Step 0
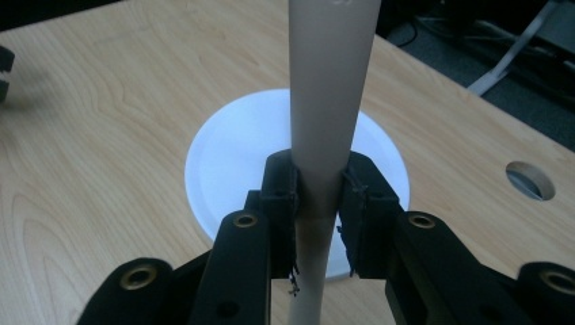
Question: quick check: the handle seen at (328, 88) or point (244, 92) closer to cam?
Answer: The handle seen at (328, 88), it seems.

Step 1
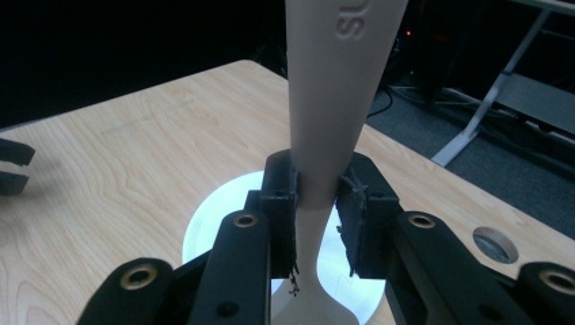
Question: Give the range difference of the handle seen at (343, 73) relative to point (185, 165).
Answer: About -331 mm.

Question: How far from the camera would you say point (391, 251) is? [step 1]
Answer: Looks like 75 mm.

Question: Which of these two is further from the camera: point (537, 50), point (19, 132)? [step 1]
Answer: Point (537, 50) is further away.

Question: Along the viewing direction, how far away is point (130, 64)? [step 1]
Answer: The camera is 1309 mm from point (130, 64).

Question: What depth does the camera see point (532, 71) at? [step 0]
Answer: Around 1495 mm.

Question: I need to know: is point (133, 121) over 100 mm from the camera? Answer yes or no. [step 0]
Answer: yes

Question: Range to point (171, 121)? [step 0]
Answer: That's 311 mm.

